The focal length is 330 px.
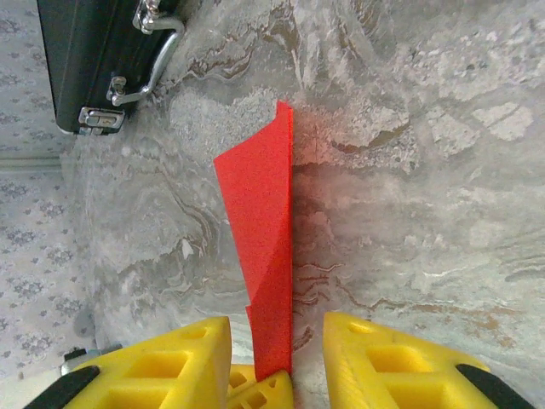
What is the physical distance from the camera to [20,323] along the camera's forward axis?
2.120ft

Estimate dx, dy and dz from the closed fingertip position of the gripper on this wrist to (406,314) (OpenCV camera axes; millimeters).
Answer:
(56, 12, 49)

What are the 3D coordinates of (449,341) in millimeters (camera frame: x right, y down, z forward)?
(69, 53, 129)

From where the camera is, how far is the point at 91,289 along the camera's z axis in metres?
0.657

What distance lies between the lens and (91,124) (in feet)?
1.122

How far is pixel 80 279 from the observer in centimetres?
73.8

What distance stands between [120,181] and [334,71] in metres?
0.360

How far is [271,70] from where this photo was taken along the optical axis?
19.1 cm

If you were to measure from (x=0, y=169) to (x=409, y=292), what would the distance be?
899mm

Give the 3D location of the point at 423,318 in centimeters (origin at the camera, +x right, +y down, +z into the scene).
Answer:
(6.2, 4.7, 13.6)

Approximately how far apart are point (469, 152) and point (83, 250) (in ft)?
2.376

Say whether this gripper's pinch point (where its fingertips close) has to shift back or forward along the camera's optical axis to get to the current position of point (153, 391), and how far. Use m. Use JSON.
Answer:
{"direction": "back", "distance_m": 0.035}

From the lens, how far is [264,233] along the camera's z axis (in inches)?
7.86

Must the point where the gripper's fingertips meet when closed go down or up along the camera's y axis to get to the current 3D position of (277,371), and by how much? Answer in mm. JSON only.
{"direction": "down", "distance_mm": 66}

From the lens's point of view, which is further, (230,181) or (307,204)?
(230,181)

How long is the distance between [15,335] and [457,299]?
2.594 feet

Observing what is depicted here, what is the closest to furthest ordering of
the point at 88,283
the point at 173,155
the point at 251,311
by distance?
1. the point at 251,311
2. the point at 173,155
3. the point at 88,283

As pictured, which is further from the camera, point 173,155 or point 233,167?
point 173,155

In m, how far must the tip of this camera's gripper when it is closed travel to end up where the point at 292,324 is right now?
0.113

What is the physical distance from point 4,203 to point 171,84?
2.160ft

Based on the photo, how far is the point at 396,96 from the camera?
0.136 metres

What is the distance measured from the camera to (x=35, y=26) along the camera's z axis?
1.598 ft

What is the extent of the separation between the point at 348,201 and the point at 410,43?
0.232 feet

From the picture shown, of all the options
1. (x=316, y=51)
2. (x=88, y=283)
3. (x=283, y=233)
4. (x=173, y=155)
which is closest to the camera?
(x=316, y=51)

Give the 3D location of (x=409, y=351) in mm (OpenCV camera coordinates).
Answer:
(29, 31, 70)

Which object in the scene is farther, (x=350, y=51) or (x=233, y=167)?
(x=233, y=167)

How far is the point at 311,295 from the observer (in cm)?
18.5
